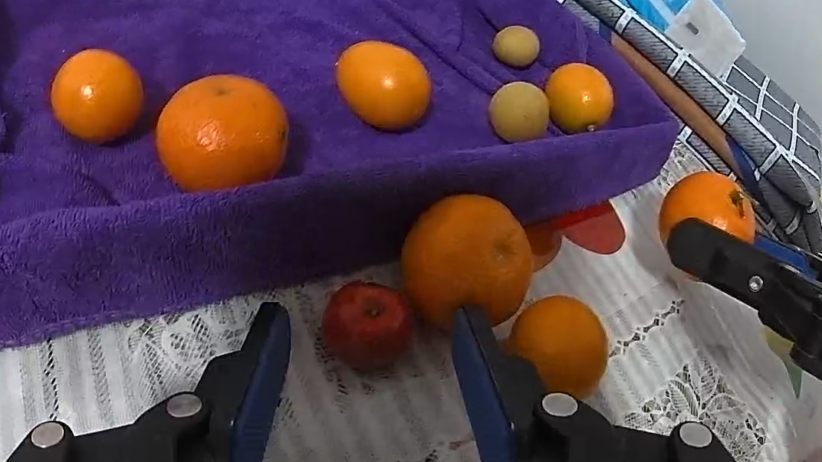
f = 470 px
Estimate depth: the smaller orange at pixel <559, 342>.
About 11.5cm from the camera.
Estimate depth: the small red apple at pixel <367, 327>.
About 11.7cm from the camera.
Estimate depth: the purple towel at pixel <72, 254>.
About 9.3cm from the camera.
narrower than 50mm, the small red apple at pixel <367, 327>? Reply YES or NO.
YES.
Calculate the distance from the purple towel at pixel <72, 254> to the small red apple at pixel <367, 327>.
Looks like 7.5cm.
